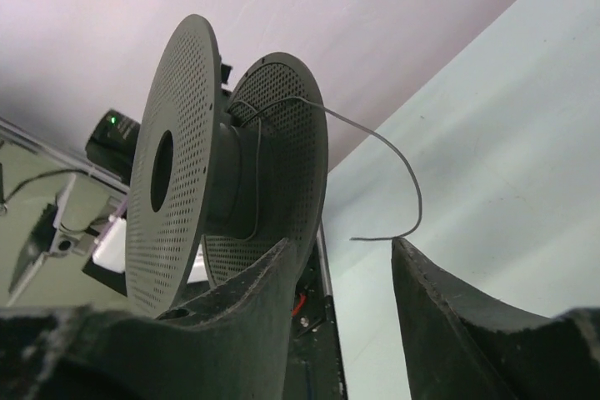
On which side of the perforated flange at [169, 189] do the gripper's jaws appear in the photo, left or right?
right
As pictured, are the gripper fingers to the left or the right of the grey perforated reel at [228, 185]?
right
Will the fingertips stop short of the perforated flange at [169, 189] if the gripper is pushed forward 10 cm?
no
